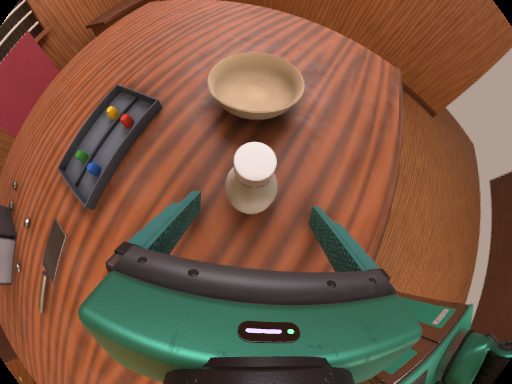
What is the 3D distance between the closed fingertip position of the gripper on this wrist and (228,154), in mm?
78

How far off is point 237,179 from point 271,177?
0.027 metres

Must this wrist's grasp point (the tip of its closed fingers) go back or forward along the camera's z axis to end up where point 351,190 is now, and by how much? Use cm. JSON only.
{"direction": "forward", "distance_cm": 2.1}

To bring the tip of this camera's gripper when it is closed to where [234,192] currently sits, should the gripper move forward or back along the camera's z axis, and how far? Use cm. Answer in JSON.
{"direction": "back", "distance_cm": 3.9}

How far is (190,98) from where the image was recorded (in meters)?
0.249

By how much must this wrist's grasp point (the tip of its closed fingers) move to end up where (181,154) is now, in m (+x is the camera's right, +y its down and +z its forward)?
(-0.098, -0.068, 0.017)

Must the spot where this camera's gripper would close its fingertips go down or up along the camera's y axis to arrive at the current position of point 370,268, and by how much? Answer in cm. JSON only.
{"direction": "down", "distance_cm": 3.0}

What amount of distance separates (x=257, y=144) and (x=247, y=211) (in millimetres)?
79

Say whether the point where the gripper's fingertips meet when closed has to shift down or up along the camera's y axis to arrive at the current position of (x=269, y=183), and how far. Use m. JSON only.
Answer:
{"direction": "up", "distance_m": 0.026}

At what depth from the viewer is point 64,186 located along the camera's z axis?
19.9cm

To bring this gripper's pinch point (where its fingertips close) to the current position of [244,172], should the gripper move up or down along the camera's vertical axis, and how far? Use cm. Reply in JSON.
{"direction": "up", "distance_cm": 3.3}

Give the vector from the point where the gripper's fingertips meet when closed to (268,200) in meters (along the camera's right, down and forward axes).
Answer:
(0.012, -0.011, -0.028)

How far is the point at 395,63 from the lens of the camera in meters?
1.239

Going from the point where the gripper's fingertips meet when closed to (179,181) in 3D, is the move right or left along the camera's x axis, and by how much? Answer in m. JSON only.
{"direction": "left", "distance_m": 0.096}

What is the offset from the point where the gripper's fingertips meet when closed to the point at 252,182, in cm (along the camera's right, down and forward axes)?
(-0.3, -2.6, -7.7)

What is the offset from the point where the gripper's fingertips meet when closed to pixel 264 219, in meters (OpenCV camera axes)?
(0.010, 0.013, 0.004)

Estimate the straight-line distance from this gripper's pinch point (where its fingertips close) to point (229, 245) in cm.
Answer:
5.2

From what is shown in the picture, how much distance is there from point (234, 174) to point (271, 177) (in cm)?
3.2

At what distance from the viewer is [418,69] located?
1.094 metres

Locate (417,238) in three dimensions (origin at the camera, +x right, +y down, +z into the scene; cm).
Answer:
(127.0, 36.6, 101.8)
